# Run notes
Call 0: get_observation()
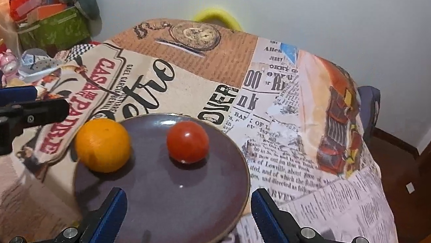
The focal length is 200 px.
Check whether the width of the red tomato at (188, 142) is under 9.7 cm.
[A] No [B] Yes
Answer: [B] Yes
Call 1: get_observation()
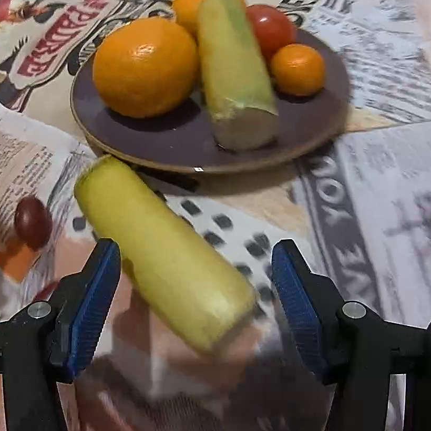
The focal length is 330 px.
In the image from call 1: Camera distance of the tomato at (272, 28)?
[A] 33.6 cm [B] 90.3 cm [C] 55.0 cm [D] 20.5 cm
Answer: [D] 20.5 cm
